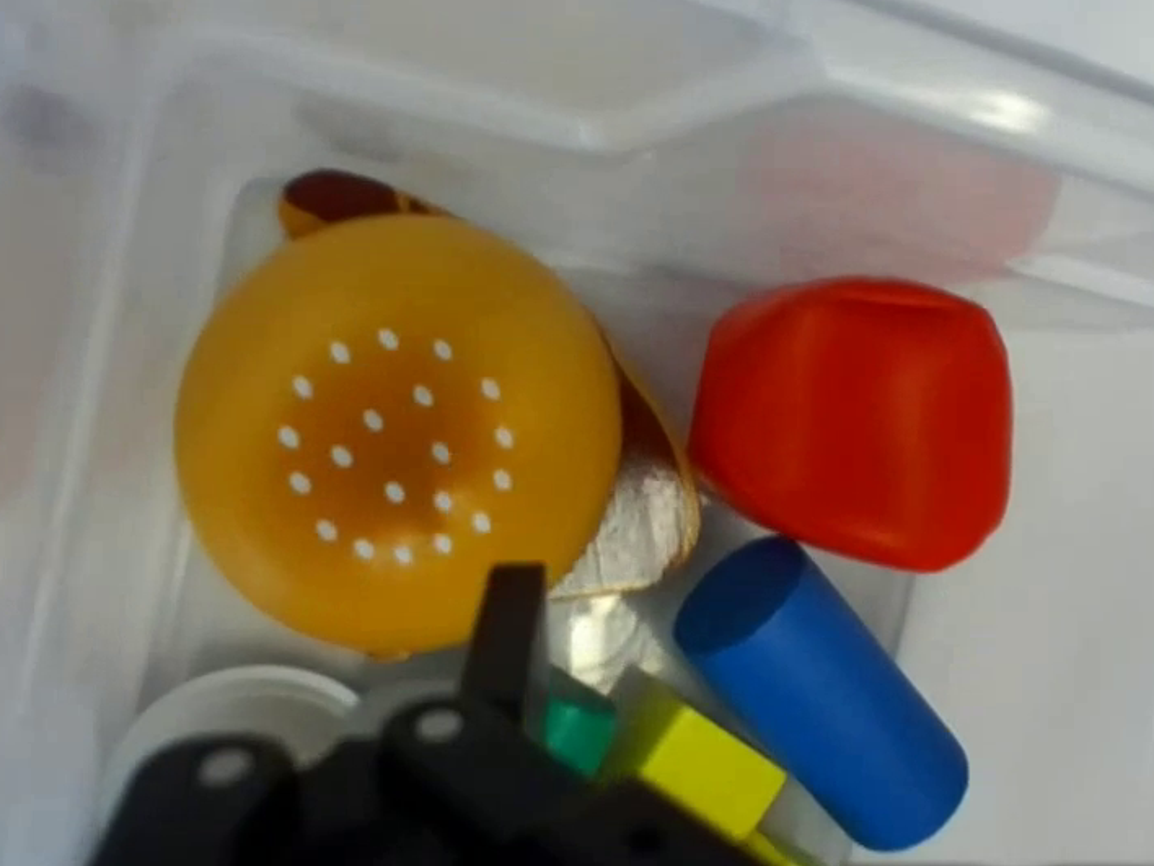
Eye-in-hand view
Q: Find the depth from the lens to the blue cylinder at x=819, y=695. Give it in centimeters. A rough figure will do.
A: 22 centimeters
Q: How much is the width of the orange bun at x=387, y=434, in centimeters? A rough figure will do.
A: 7 centimeters
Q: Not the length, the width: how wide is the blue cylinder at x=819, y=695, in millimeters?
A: 29 millimeters
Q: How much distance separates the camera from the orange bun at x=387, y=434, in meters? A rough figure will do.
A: 0.18 meters
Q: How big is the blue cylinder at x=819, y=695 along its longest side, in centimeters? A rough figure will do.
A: 7 centimeters
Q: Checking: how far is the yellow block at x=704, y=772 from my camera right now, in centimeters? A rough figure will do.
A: 22 centimeters
